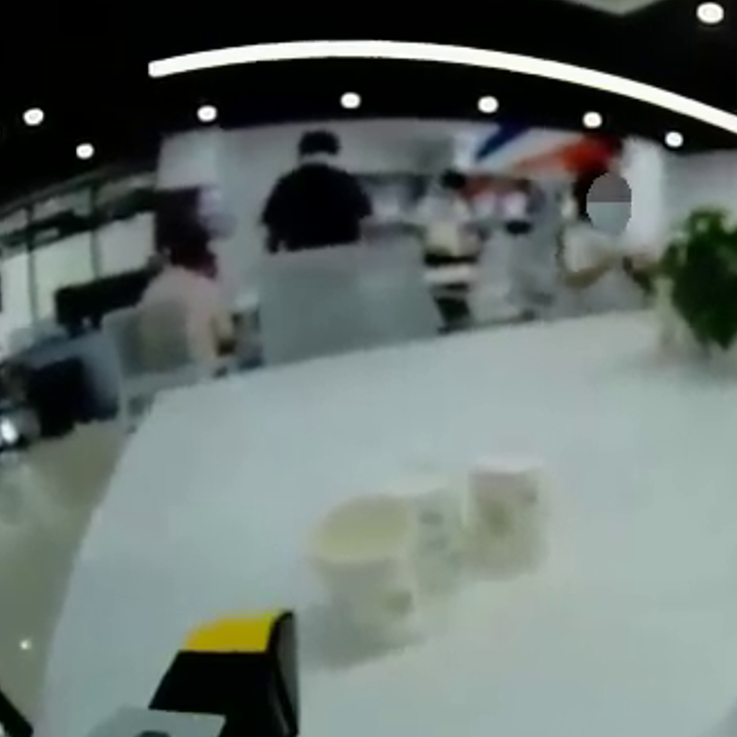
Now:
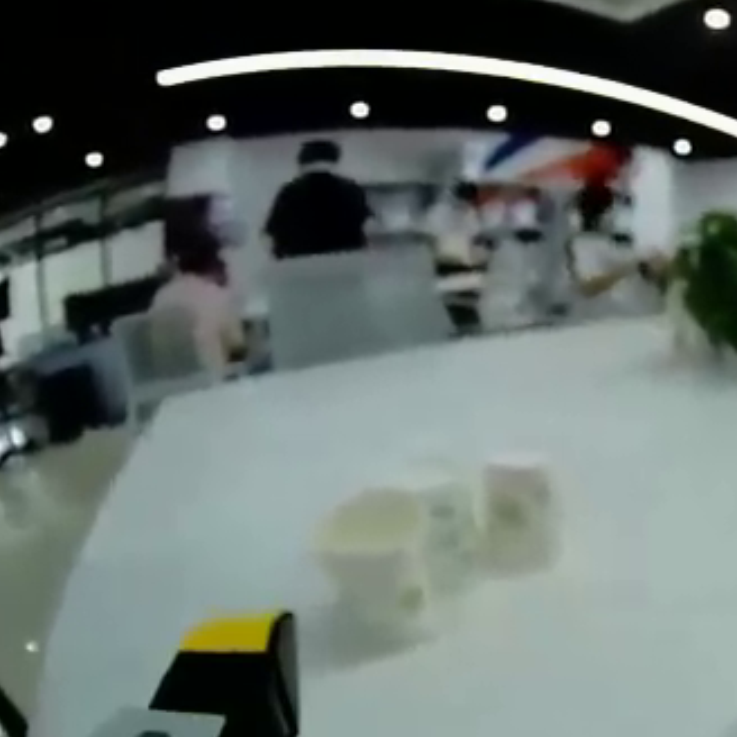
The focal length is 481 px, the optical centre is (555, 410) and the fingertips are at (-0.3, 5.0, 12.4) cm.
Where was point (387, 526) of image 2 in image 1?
[376, 532]
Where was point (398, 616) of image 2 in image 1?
[388, 619]
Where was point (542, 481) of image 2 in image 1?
[529, 486]
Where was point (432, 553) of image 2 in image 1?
[421, 558]
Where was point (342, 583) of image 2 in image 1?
[334, 587]
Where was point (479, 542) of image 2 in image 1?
[467, 542]
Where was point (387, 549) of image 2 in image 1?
[376, 557]
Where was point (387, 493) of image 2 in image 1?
[377, 499]
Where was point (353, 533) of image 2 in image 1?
[344, 540]
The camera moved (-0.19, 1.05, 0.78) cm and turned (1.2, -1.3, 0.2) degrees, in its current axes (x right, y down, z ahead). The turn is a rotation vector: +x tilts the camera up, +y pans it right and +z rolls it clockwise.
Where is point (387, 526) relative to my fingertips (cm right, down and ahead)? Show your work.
Match in image 1: (376, 532)
Lens distortion: too large to triangulate
Depth ≈ 27.5 cm
Right of the camera ≈ -10.3 cm
Down from the camera ≈ 7.0 cm
Offset = (right, down, depth) − fingertips = (-10.3, 7.0, 27.5) − (-0.3, 5.0, 12.4) = (-10.0, 2.0, 15.1) cm
Would closing now pinch that exact spot? no
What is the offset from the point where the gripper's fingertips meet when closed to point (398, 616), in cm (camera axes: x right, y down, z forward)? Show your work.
Match in image 1: (388, 619)
Lens distortion: too large to triangulate
Depth ≈ 25.8 cm
Right of the camera ≈ -9.4 cm
Down from the camera ≈ 12.3 cm
Offset = (right, down, depth) − fingertips = (-9.4, 12.3, 25.8) − (-0.3, 5.0, 12.4) = (-9.1, 7.3, 13.4) cm
Would closing now pinch that exact spot? no
